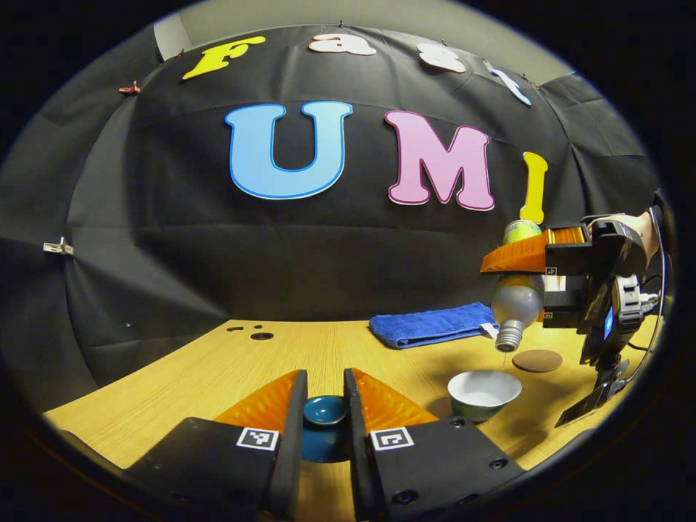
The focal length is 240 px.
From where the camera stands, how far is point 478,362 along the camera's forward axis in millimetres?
315

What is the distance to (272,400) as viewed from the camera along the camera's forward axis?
9.2cm

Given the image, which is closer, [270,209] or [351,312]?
[270,209]

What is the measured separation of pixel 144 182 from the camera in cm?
42.3

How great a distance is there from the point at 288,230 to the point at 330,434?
519mm

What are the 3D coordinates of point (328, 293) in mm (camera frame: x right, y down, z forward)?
(-51, 100, 612)

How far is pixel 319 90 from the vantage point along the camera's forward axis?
474 mm

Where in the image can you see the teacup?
(484, 392)

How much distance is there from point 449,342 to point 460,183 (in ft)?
1.586

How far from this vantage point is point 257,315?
1.970ft

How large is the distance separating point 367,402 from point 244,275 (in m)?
0.545

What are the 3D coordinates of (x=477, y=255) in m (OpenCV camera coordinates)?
(0.411, -0.021, 0.655)

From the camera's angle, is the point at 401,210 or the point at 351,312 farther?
the point at 351,312

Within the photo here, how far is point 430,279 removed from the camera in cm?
64.6

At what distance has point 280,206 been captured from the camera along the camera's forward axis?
528 millimetres

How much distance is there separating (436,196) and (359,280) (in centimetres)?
33.8

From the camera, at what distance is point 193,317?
21.01 inches
